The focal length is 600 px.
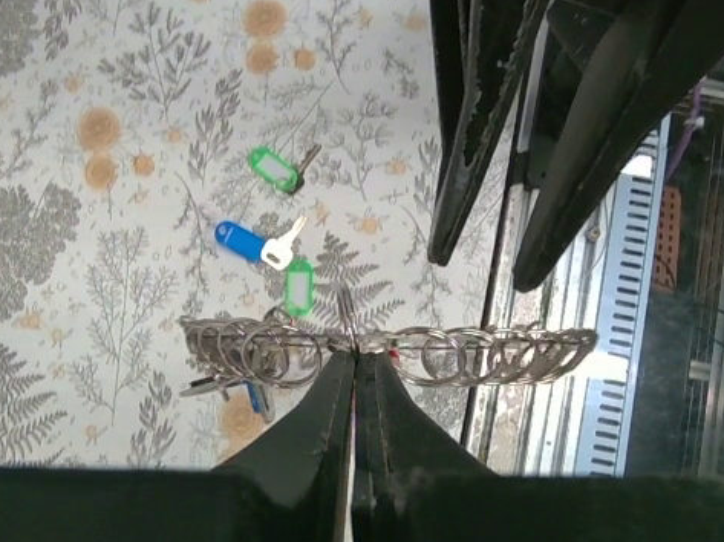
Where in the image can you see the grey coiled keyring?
(485, 352)

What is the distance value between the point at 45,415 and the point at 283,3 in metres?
0.42

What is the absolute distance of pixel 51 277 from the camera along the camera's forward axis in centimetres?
51.6

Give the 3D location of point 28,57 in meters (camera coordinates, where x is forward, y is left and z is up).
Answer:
(0.553, 0.309, 0.197)

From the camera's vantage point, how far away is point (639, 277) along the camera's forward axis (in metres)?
0.50

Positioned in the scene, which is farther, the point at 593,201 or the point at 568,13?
the point at 568,13

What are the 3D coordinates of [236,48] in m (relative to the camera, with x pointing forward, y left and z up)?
(0.548, 0.115, 0.203)

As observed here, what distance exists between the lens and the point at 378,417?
0.10m

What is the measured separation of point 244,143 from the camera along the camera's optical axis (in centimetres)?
53.2

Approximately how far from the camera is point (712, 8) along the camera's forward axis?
0.10m

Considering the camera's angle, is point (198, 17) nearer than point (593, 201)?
No

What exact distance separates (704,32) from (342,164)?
0.43m

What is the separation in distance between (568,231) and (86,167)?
1.657 feet

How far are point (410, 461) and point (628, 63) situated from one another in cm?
8.4

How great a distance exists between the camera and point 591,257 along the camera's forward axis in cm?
50.7

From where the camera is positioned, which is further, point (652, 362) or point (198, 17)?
point (198, 17)

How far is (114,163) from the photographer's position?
532mm

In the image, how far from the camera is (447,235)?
0.13 m
